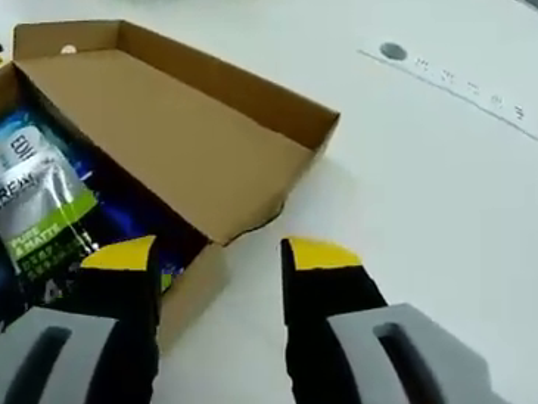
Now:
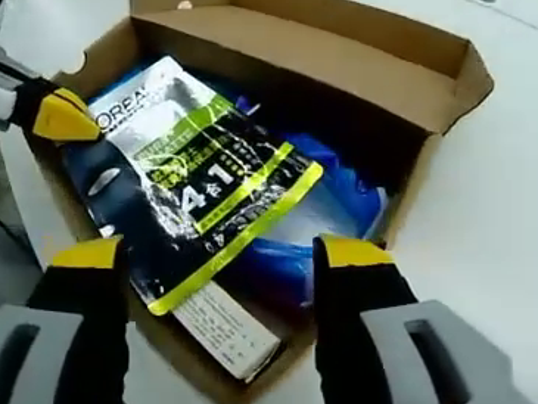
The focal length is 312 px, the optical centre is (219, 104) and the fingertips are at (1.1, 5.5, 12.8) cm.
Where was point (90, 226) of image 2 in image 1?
out of view
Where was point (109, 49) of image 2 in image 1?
out of view
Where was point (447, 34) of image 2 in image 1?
[314, 105]
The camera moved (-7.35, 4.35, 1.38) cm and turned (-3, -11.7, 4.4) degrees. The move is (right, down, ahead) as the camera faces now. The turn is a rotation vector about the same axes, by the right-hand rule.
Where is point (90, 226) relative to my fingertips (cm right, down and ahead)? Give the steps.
In image 1: out of view, so can't triangulate
Depth by eye: about 17.6 cm
Right of the camera: about -8.3 cm
Down from the camera: about 7.8 cm
Offset = (right, down, depth) - fingertips = (-8.3, 7.8, 17.6) - (1.1, 5.5, 12.8) = (-9.4, 2.3, 4.8) cm
Between the fingers? no
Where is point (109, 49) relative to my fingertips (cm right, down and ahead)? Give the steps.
In image 1: out of view, so can't triangulate
Depth by eye: about 29.8 cm
Right of the camera: about -11.1 cm
Down from the camera: about -5.5 cm
Offset = (right, down, depth) - fingertips = (-11.1, -5.5, 29.8) - (1.1, 5.5, 12.8) = (-12.2, -11.0, 17.0) cm
Between the fingers? no
